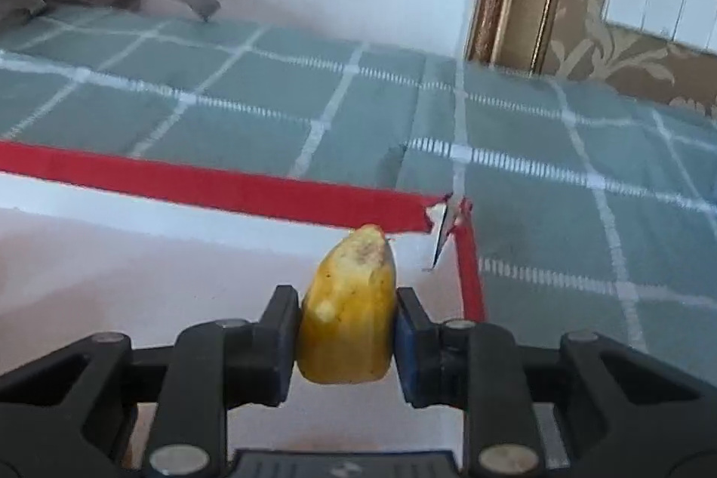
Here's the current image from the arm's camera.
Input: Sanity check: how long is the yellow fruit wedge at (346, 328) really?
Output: 3.6 centimeters
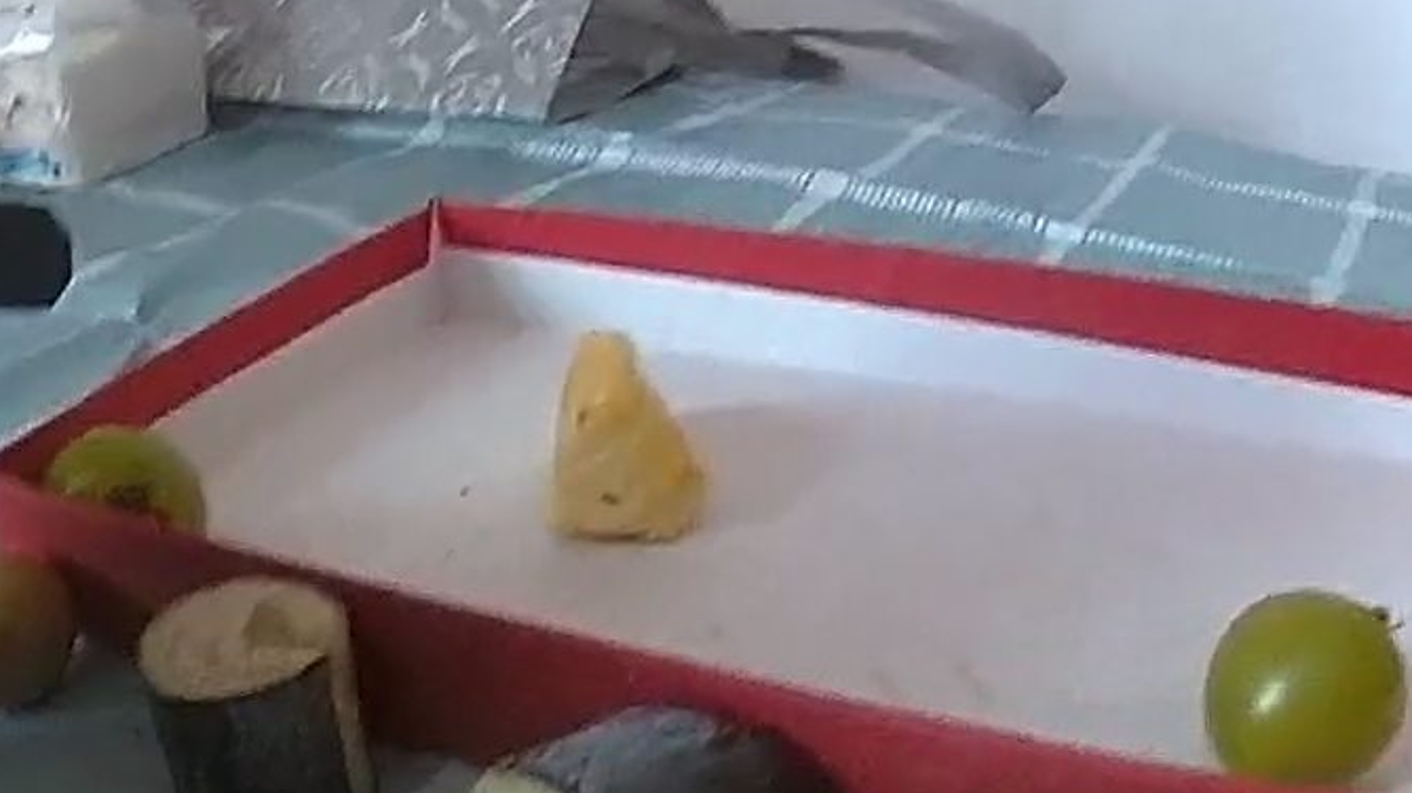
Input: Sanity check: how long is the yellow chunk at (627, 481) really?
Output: 4.0 centimeters
